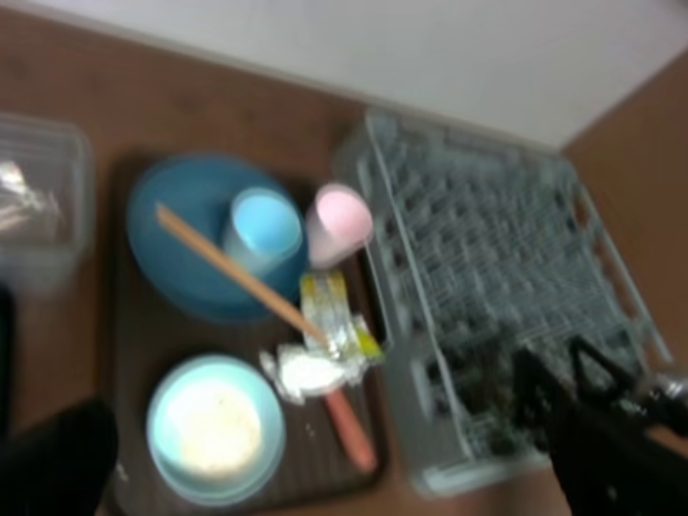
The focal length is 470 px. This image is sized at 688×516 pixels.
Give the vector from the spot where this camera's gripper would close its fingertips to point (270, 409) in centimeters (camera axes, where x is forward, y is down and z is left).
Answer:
(35.7, 11.4, 6.9)

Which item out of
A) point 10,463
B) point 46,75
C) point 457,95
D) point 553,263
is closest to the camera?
point 10,463

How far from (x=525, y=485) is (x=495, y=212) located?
421 mm

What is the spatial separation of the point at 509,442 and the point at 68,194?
59.2 cm

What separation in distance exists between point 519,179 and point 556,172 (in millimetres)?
80

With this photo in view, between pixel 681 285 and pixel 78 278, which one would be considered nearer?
pixel 78 278

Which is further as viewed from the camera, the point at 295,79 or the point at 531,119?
the point at 531,119

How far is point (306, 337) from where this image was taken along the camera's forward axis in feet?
1.65

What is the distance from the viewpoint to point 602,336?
2.644ft

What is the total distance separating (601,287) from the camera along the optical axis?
818 millimetres

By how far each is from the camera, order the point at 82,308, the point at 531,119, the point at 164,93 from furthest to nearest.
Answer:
the point at 531,119, the point at 164,93, the point at 82,308

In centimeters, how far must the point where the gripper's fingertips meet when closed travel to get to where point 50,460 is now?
4.9

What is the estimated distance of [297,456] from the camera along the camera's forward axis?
1.566 ft

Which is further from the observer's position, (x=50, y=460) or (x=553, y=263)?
(x=553, y=263)

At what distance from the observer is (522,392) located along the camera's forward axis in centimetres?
45.7

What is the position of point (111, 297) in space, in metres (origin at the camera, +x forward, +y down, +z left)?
(0.458, 0.039, 0.233)

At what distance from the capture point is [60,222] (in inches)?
18.25

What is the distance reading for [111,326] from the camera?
44.6cm

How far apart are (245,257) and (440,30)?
1.681ft

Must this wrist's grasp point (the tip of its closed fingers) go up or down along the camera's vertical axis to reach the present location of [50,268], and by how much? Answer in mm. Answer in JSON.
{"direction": "up", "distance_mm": 25}

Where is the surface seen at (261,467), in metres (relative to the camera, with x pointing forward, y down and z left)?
(0.427, 0.194, 0.077)

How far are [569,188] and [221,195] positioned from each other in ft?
2.19

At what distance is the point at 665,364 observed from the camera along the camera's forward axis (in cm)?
74.7

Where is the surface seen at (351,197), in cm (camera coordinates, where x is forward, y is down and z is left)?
(57.1, -7.4, -0.9)

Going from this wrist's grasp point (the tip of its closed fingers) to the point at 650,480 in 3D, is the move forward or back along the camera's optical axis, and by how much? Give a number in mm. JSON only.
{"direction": "back", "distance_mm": 29}

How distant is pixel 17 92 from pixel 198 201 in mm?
233

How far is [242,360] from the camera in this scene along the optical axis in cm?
49.6
